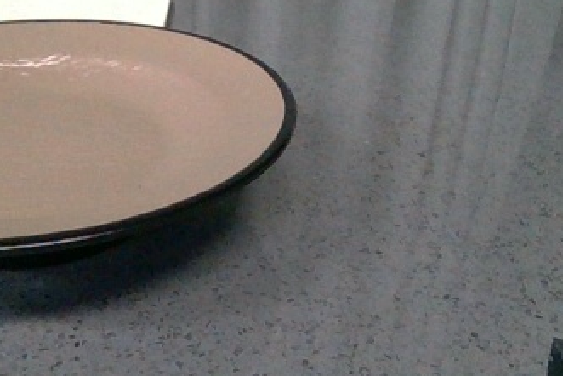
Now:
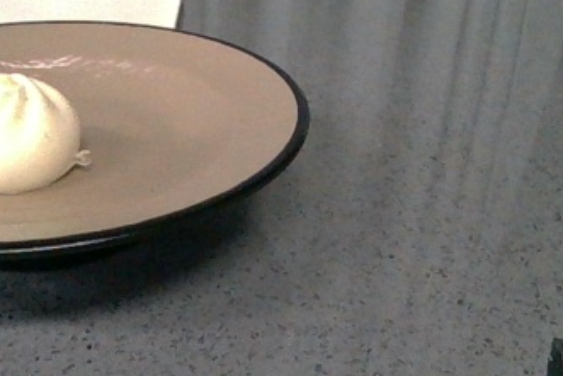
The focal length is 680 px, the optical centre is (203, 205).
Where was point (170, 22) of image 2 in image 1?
[160, 21]
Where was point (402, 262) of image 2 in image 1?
[389, 258]
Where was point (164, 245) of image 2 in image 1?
[152, 243]
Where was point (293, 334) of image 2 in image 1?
[280, 330]
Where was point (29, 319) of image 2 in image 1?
[17, 316]
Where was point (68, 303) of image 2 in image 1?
[56, 301]
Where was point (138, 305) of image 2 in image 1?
[126, 302]
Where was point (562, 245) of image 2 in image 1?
[548, 240]
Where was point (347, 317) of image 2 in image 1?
[334, 312]
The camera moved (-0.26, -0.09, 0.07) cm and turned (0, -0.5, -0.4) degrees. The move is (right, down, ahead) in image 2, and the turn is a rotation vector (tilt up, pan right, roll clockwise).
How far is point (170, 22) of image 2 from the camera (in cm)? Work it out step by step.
Match in image 1: (160, 21)
Lens distortion: small
Without the rotation = (160, 21) rotated by (0, 0.5, 0.4) degrees = (167, 21)
Shift in x = 167 − 170 = -3 px, too small to triangulate
Depth ≈ 53.8 cm
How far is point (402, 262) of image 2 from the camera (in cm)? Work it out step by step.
Match in image 1: (389, 258)
Lens distortion: small
Without the rotation = (389, 258) rotated by (0, 0.5, 0.4) degrees = (395, 259)
Shift in x = 395 − 402 = -7 px, too small to triangulate
Depth ≈ 26.7 cm
